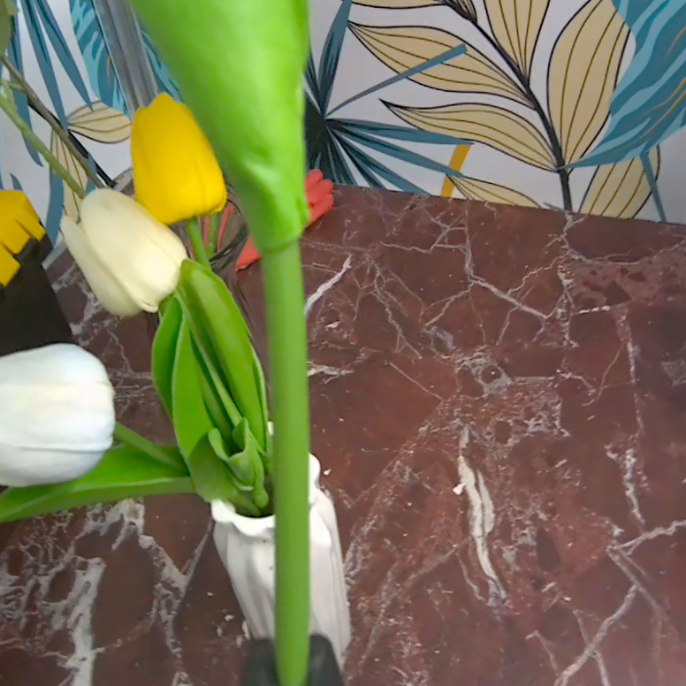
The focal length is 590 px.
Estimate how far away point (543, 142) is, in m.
0.683
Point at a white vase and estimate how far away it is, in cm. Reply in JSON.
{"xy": [241, 533], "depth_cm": 25.6}
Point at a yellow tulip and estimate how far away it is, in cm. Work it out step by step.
Pixel: (177, 172)
Edges: (155, 98), (187, 219)
Span in the image = √((187 − 155)² + (219 − 98)²) = 125 px
Physical span ≈ 4.3 cm
Depth = focal length × physical span / span in the image = 590 × 4.3 / 125 = 20.3 cm
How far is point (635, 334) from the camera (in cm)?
52.9
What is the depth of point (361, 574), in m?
0.416
